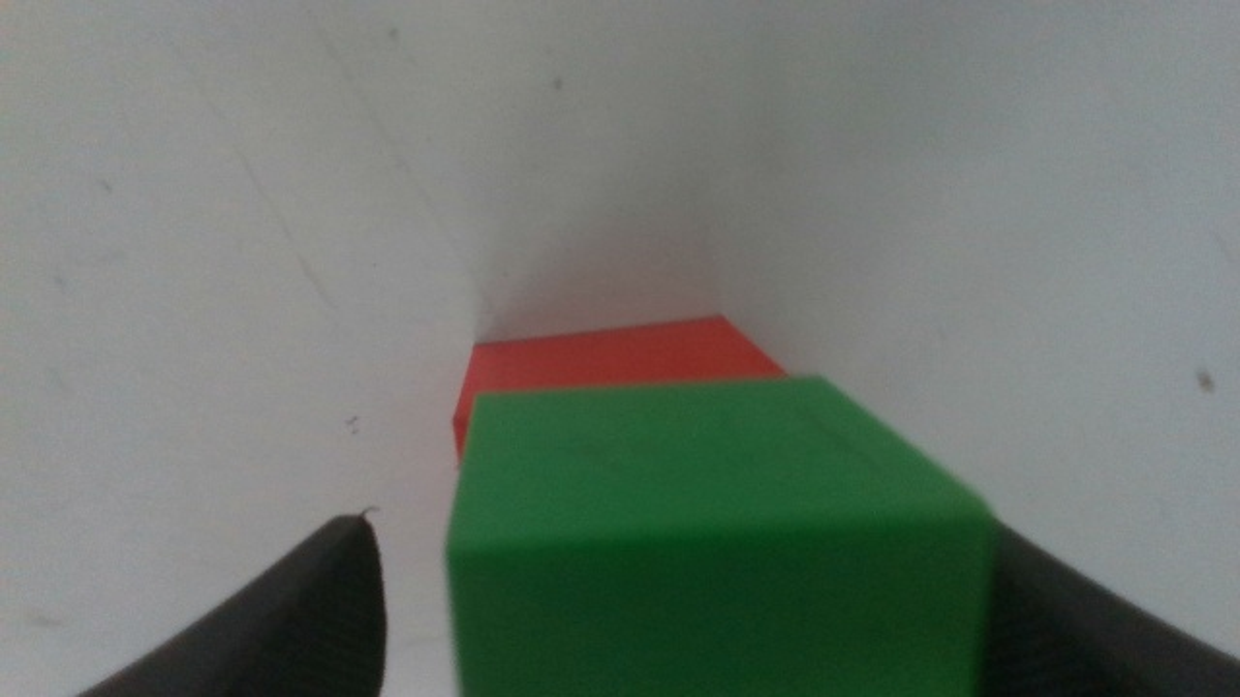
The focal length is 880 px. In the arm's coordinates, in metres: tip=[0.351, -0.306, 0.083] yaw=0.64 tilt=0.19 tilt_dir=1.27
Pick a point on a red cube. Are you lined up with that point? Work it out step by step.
Red cube: at (611, 368)
Going straight down, the gripper lands at: (590, 424)
Offset right in the image: about 0.003 m
Offset up in the image: about 0.015 m
Image right, in the arm's axes = (cos(yaw), sin(yaw)) = (cos(0.64), sin(0.64)) = (0.802, 0.597)
Image up, in the arm's axes = (-sin(yaw), cos(yaw)) = (-0.597, 0.802)
Move = offset right * image right + offset up * image up = 0.003 * (0.802, 0.597) + 0.015 * (-0.597, 0.802) = (-0.007, 0.014) m
Target = tip + move = (0.351, -0.306) + (-0.007, 0.014) = (0.344, -0.292) m
Length of the move = sqrt((-0.007)^2 + 0.014^2) = 0.016 m
Lined up (within 0.02 m)? 0.016 < 0.02, so yes
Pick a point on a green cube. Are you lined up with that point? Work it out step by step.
Green cube: at (717, 533)
Going straight down, the gripper lands at: (590, 424)
Offset right in the image: about 0.002 m
Offset up in the image: about 0.021 m, ignoring height (the point only appears below the landing spot because of the viewpoint)
Image right, in the arm's axes = (cos(yaw), sin(yaw)) = (cos(0.64), sin(0.64)) = (0.802, 0.597)
Image up, in the arm's axes = (-sin(yaw), cos(yaw)) = (-0.597, 0.802)
Move = offset right * image right + offset up * image up = 0.002 * (0.802, 0.597) + 0.021 * (-0.597, 0.802) = (-0.011, 0.018) m
Target = tip + move = (0.351, -0.306) + (-0.011, 0.018) = (0.340, -0.288) m
Length of the move = sqrt((-0.011)^2 + 0.018^2) = 0.021 m
Lined up (within 0.02 m)? 0.021 >= 0.02, so no
